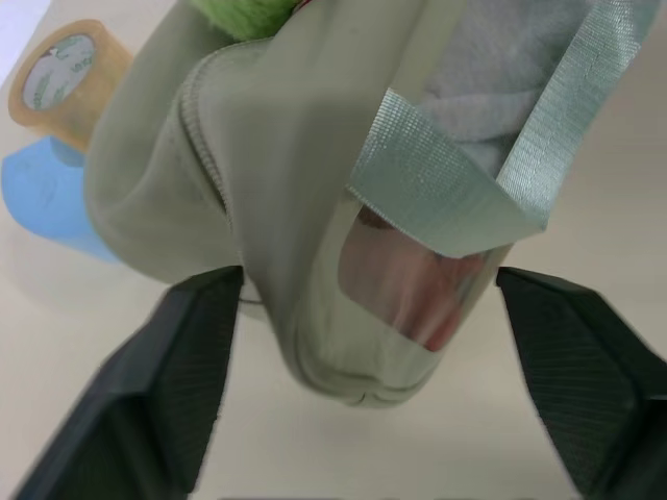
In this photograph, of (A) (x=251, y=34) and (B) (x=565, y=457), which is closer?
(B) (x=565, y=457)

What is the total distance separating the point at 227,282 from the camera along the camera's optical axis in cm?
8.6

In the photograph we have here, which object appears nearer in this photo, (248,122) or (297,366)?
(248,122)

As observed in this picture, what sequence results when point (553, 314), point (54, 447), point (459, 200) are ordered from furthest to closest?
point (459, 200), point (553, 314), point (54, 447)

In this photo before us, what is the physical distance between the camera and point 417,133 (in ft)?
0.282

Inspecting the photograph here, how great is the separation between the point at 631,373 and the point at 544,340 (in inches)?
0.82

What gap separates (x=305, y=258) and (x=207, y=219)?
0.030m

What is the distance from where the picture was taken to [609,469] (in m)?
0.066

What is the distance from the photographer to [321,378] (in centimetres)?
11.5

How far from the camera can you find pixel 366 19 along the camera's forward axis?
86 millimetres

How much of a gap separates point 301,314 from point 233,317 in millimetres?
16

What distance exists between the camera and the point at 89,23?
33.2cm

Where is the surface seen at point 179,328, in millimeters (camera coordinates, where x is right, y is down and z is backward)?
(-25, 13, -67)

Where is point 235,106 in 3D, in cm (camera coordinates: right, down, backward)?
(-2.0, -2.9, -8.1)

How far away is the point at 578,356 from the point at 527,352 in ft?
0.062

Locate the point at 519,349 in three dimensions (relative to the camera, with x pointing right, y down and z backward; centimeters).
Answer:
(4.2, 2.2, -9.4)

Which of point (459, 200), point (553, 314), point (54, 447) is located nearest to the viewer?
point (54, 447)

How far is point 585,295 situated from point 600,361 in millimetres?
14

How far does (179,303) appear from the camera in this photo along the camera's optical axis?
73 millimetres

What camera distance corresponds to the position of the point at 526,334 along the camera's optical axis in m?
0.090

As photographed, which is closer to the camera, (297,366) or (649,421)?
(649,421)

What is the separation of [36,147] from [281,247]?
0.310 m

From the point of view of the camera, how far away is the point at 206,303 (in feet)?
0.252
